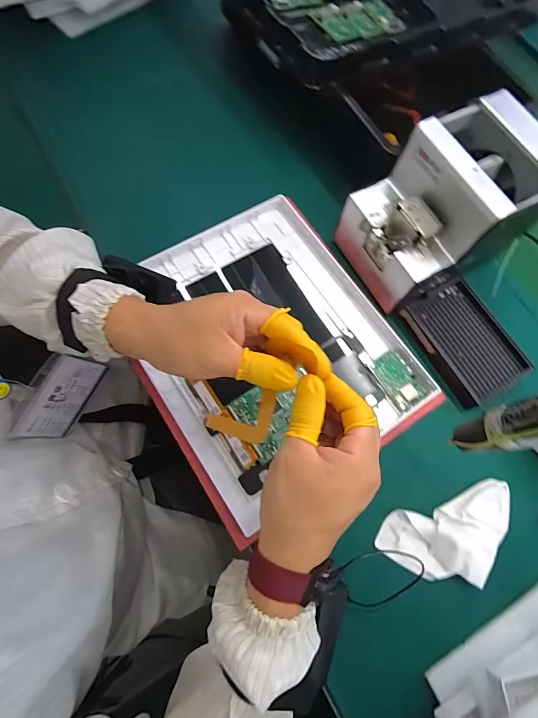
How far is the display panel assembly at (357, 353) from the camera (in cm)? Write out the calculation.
Edge pixels: (225, 220), (386, 445)
True span ≈ 30.9 cm
Apparent span = √((386 - 225)² + (445 - 220)²) = 277 px
Focal length ≈ 360 px
Distance from the camera = focal length × true span / apparent span = 360 × 30.9 / 277 = 40.2 cm
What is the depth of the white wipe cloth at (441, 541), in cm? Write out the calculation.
Edge pixels: (376, 534), (506, 534)
True span ≈ 13.0 cm
Apparent span = 506 - 376 = 130 px
Distance from the camera = focal length × true span / apparent span = 360 × 13.0 / 130 = 36.0 cm
